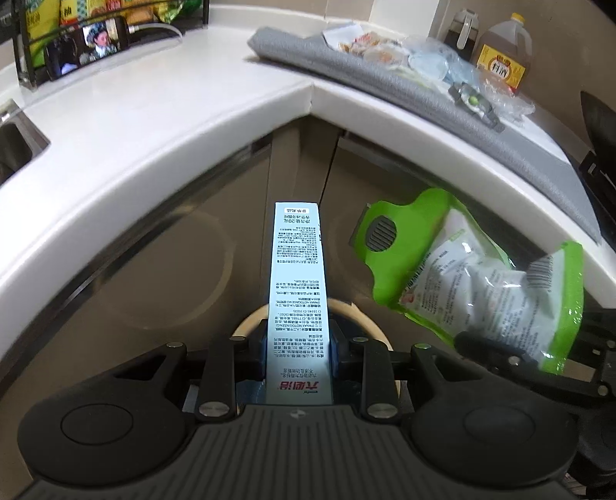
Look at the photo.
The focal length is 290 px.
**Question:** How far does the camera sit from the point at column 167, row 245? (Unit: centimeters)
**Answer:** 22.7

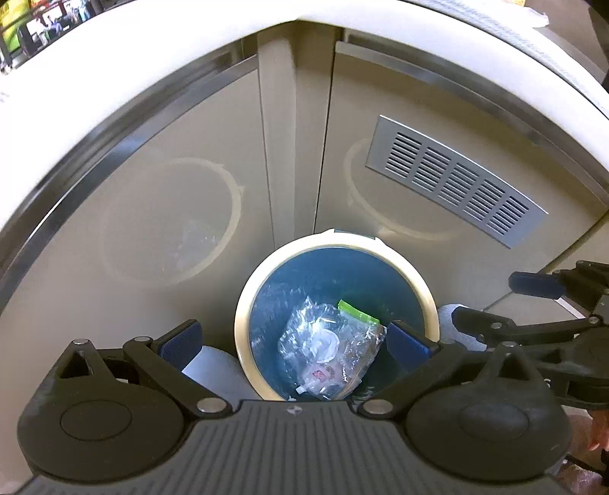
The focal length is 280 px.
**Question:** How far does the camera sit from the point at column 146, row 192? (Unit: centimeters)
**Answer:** 19.1

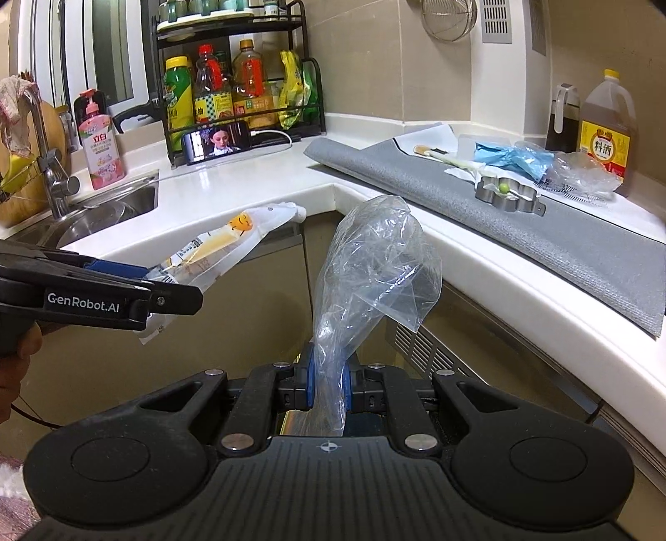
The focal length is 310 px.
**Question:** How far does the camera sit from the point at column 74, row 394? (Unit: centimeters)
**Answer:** 33.1

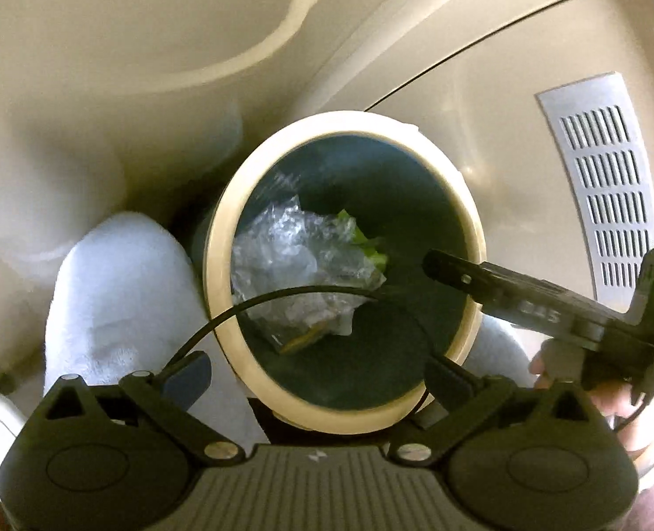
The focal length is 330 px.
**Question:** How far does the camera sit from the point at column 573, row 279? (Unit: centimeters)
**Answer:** 29.2

